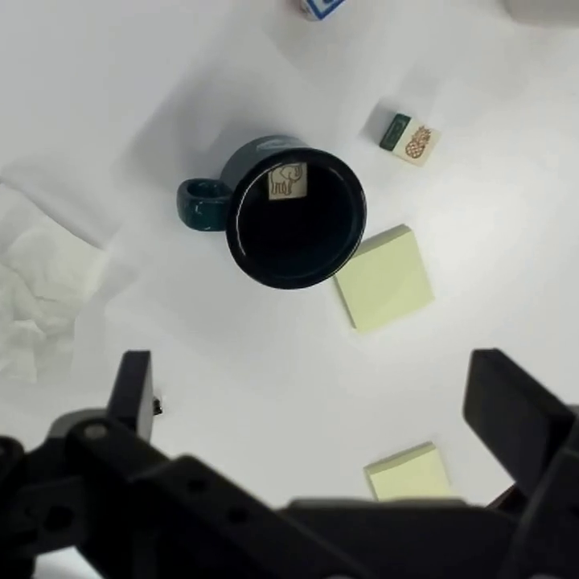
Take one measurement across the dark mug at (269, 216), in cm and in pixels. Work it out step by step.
Real size ~ 9.5 cm
Edges: (235, 260), (322, 151)
Size in pixels = sqrt((322 - 235)**2 + (260 - 151)**2) = 139 px
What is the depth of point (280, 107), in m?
0.478
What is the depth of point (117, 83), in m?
0.459
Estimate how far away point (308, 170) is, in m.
0.438
